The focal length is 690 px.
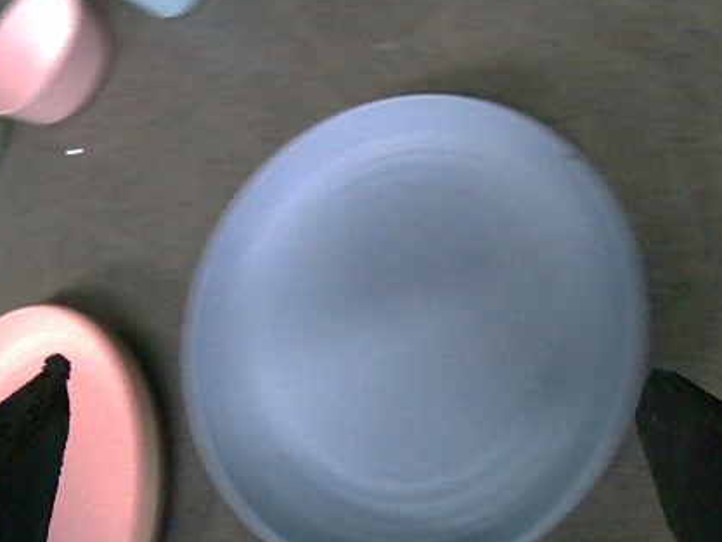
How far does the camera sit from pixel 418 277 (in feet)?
1.111

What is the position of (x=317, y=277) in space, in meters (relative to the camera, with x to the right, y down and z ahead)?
(-0.023, 0.003, 0.364)

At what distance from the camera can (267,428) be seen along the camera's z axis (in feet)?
1.149

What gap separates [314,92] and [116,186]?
168mm

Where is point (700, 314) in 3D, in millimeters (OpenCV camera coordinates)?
(132, 17, 284)

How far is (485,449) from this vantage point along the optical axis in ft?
0.994

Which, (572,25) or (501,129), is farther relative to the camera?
(572,25)

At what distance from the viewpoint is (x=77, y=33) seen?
0.500 meters

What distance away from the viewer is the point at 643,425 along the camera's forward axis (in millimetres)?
107

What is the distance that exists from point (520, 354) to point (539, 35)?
0.165 meters

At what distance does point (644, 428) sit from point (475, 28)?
311 millimetres

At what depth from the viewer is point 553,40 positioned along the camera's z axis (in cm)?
35.1

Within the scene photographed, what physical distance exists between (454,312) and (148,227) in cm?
22.9

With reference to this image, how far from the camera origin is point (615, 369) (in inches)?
11.09

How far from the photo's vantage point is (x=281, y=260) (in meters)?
0.374

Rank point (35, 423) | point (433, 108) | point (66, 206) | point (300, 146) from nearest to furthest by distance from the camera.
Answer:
1. point (35, 423)
2. point (433, 108)
3. point (300, 146)
4. point (66, 206)

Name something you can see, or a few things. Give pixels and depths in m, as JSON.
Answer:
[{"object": "pink plate", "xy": [90, 451], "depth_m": 0.399}, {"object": "light blue plate", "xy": [412, 331], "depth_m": 0.333}]

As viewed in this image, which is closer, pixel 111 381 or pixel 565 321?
pixel 565 321
